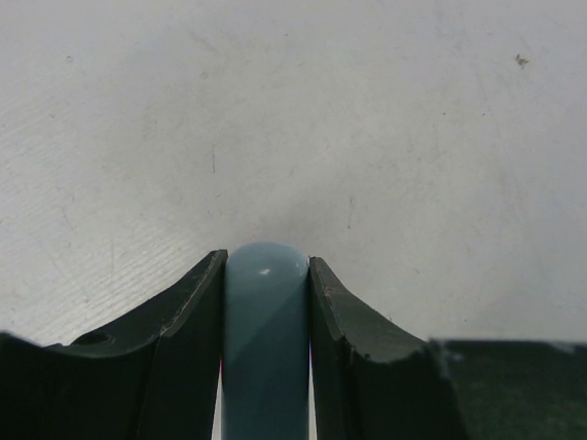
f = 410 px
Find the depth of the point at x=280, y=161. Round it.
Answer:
The depth is 11 in.
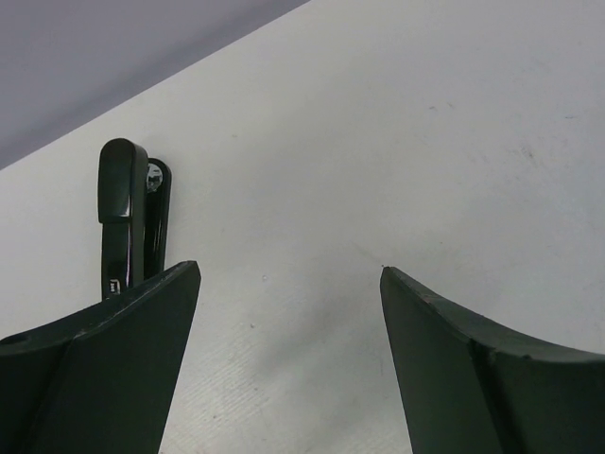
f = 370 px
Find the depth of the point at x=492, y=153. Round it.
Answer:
The depth is 13 in.
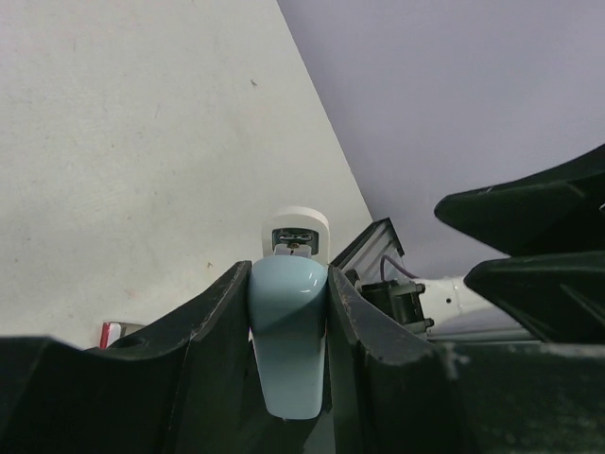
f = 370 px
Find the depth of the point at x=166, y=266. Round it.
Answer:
The depth is 16 in.
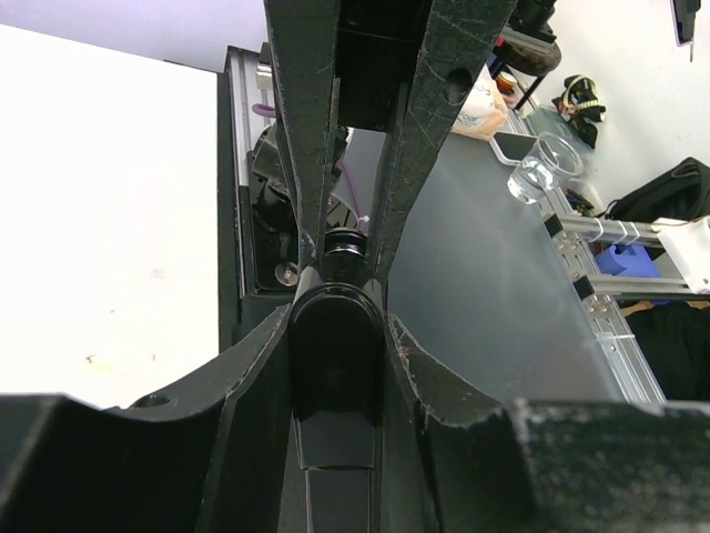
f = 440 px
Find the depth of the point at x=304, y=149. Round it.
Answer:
The depth is 5 in.
